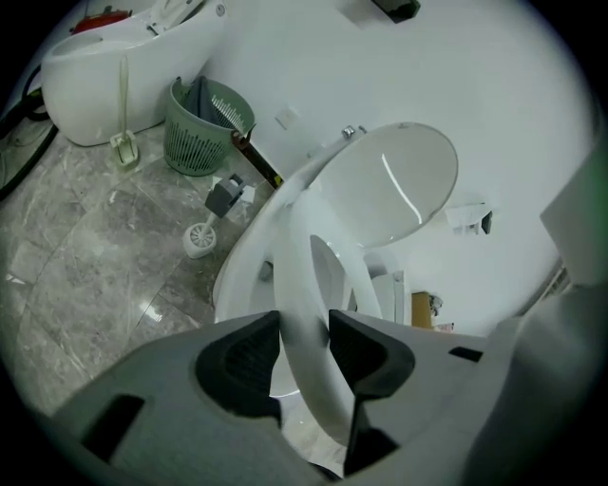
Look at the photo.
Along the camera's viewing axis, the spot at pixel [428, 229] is 72.8 cm out.
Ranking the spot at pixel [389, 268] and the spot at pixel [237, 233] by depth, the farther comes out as the spot at pixel [389, 268].
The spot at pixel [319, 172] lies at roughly 37.2 cm from the camera.
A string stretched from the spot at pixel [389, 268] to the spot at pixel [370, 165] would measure 101.9 cm.
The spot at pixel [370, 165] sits 33.3 cm from the camera.
